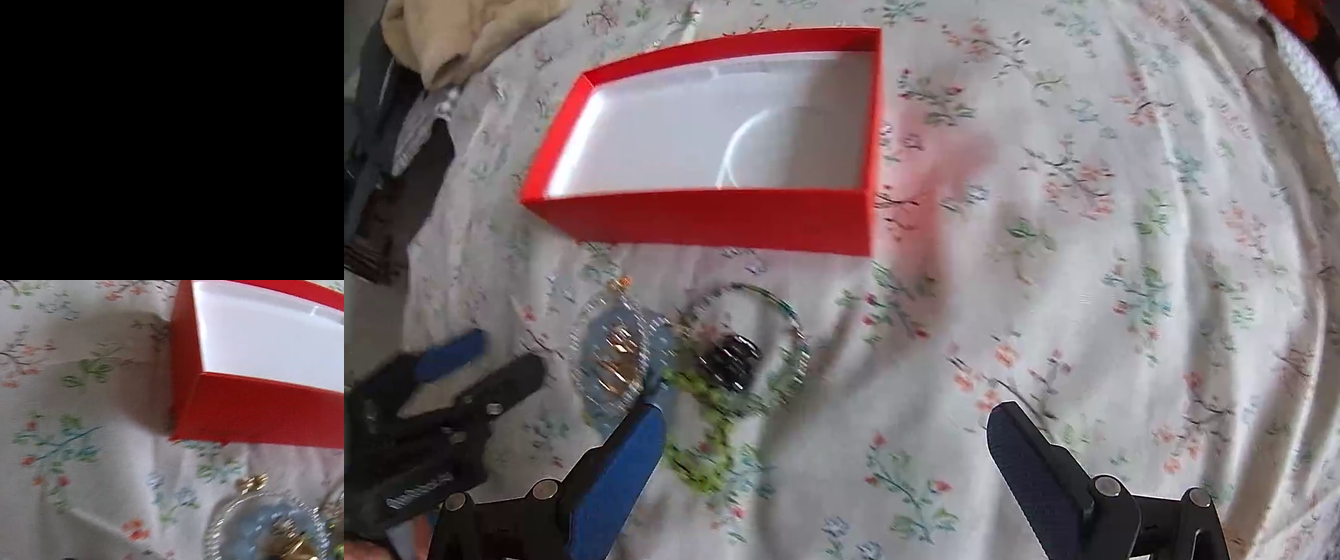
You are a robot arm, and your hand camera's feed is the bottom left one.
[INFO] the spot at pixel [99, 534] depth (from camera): 13.1 centimeters.
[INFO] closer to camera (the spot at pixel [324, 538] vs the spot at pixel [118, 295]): The spot at pixel [324, 538].
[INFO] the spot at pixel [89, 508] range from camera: 13.5 centimeters.
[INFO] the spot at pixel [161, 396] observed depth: 17.4 centimeters.
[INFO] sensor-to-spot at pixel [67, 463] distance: 14.4 centimeters.
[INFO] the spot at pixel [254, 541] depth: 14.7 centimeters.
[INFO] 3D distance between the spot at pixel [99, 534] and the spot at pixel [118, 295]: 16.0 centimeters.
